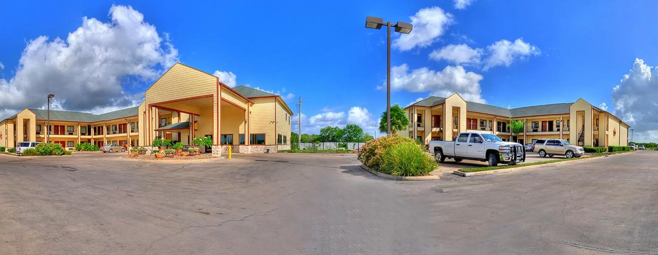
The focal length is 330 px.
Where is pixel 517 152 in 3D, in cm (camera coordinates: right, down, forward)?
(918, 124, 1622)

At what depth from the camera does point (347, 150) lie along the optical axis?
40.8 meters

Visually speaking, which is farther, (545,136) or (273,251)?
(545,136)

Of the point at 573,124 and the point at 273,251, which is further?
the point at 573,124

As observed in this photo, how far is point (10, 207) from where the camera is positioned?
688 cm

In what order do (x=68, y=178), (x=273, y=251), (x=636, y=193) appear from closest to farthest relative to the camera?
(x=273, y=251)
(x=636, y=193)
(x=68, y=178)

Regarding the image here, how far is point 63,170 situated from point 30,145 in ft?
91.9

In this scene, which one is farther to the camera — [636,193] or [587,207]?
[636,193]

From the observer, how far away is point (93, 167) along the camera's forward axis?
17.4m

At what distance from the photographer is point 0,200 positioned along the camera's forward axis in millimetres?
7664

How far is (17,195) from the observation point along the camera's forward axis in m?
8.40

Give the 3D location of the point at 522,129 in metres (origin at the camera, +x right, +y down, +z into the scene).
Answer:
(30.82, 0.24, 53.04)

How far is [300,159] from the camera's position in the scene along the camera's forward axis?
25.0 metres

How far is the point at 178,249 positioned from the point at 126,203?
392cm

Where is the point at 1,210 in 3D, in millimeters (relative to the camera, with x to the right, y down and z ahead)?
(-6613, 1667, 6671)

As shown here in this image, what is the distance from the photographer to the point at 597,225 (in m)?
5.58

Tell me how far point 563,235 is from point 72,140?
71.4 m

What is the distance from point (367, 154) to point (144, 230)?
10969 mm

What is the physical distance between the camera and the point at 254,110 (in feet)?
125

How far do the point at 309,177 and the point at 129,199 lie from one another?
622cm

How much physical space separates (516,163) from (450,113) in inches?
1070

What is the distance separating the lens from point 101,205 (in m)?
7.22

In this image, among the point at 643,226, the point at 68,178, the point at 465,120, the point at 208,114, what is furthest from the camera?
the point at 465,120
